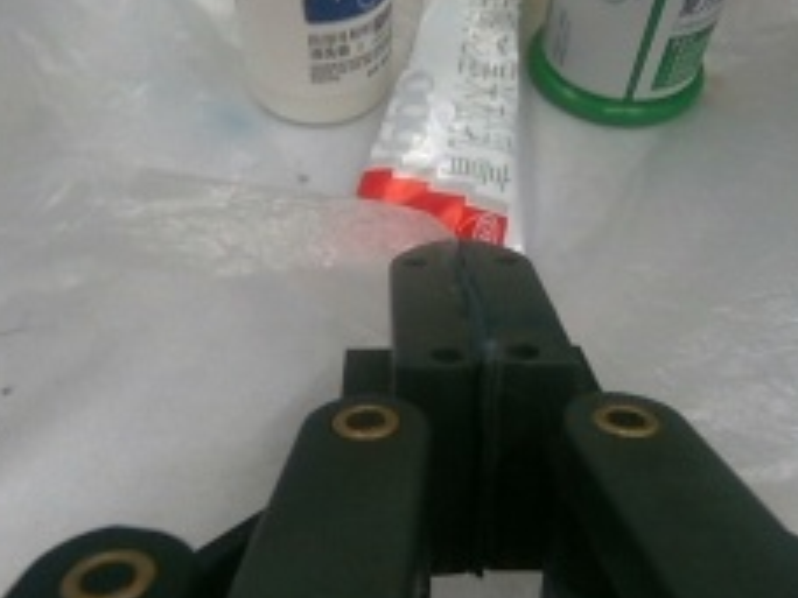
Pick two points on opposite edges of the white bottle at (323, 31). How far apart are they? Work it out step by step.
Real size ≈ 3.1 cm
Edges: (239, 31), (397, 31)
Size in pixels = 397 - 239 = 158 px
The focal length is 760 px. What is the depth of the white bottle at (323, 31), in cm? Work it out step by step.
Distance from the camera = focal length × real size / size in pixels = 760 × 3.1 / 158 = 14.9 cm
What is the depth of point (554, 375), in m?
0.09
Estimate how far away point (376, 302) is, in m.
0.13
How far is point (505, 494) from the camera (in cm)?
8.9
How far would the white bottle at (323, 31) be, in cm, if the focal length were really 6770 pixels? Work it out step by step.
Distance from the camera = focal length × real size / size in pixels = 6770 × 3.1 / 158 = 132.8 cm
